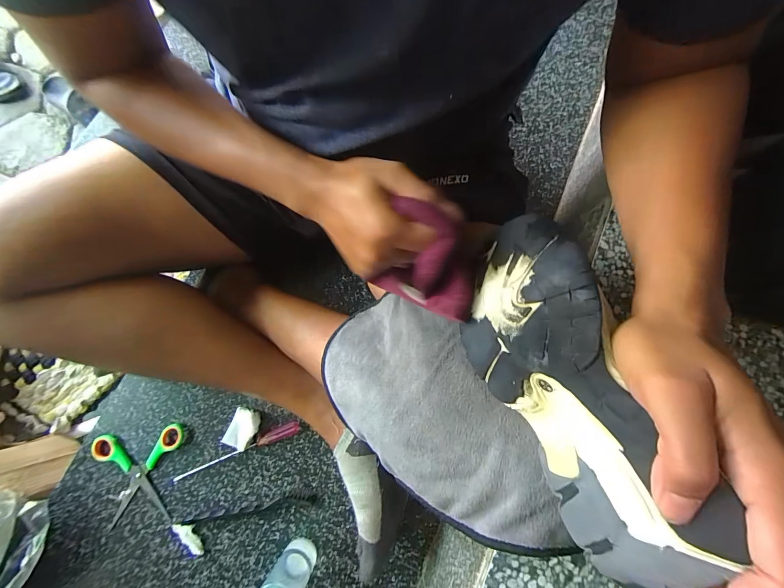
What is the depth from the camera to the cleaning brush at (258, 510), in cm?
45.8
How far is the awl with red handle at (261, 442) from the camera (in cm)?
47.8
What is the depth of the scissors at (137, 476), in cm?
47.1
